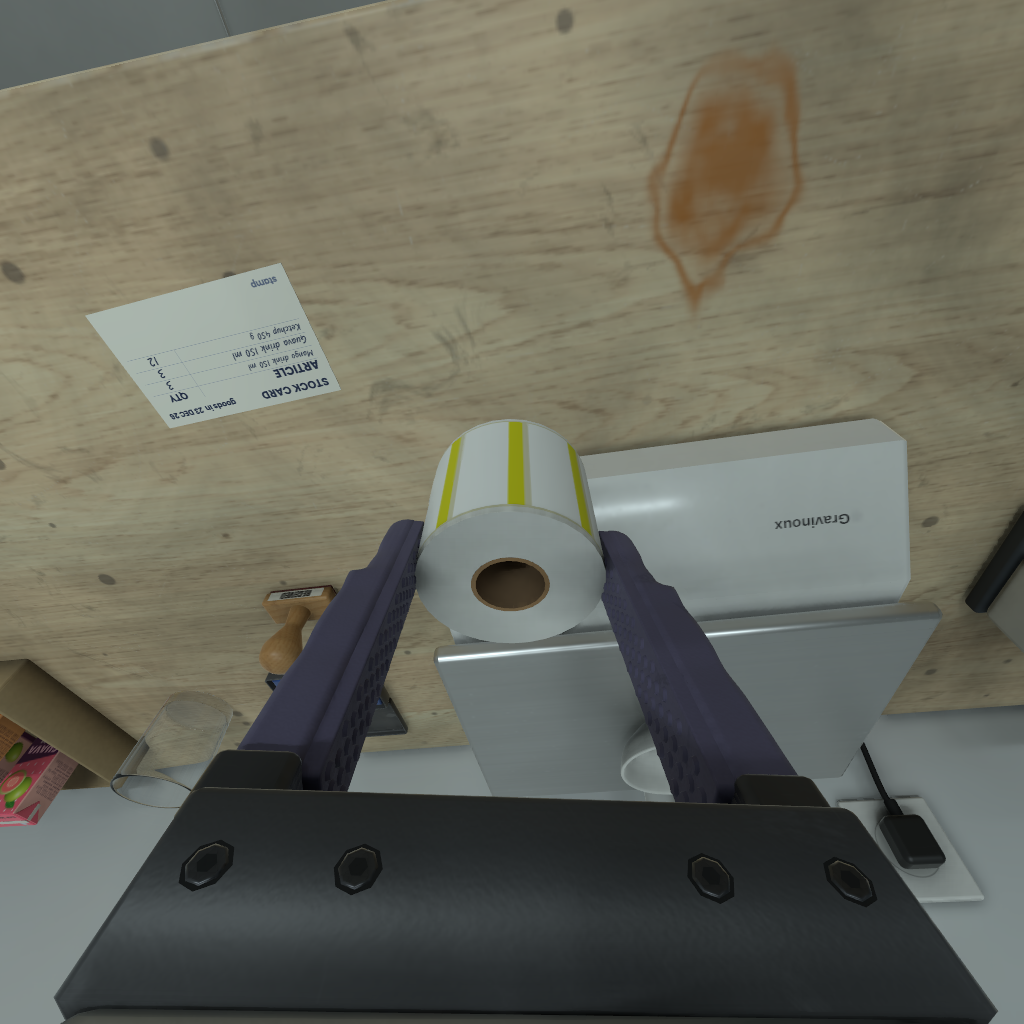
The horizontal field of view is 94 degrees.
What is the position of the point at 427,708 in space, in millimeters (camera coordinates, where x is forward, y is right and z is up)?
(551, -98, -228)

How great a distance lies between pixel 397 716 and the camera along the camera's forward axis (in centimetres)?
54.6

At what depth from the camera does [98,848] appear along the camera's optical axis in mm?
581

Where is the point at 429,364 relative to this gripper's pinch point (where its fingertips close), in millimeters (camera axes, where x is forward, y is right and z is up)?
(129, -51, 105)

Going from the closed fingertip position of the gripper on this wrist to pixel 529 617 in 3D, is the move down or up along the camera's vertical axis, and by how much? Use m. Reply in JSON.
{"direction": "down", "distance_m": 0.023}

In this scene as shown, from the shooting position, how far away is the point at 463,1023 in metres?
0.039

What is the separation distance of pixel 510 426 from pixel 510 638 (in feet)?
0.246

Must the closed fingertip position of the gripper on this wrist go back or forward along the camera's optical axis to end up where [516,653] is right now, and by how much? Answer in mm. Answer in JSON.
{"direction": "forward", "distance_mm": 143}

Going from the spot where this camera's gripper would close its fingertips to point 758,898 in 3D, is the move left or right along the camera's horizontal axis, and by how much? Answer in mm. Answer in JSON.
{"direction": "right", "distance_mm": 26}

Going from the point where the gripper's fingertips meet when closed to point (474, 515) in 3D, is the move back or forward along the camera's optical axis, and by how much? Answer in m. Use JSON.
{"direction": "back", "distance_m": 0.035}

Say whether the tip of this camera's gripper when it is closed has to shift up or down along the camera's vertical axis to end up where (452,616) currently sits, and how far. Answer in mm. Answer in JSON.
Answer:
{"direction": "down", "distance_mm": 23}

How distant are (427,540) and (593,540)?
4.9cm

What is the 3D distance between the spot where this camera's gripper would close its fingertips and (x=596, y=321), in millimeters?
176

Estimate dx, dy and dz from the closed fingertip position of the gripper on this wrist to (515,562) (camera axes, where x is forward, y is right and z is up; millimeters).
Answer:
(5, 2, -6)

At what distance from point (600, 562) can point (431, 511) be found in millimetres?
56

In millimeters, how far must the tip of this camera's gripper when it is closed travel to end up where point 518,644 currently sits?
165

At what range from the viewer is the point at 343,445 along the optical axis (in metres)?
0.333

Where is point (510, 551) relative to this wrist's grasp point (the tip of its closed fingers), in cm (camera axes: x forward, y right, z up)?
(-2.7, 0.0, 0.1)

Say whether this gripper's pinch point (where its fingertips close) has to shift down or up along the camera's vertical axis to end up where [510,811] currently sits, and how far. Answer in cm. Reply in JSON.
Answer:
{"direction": "down", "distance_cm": 2.3}

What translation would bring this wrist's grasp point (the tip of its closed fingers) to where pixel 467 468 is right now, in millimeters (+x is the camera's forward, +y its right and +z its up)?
(-15, -14, 26)
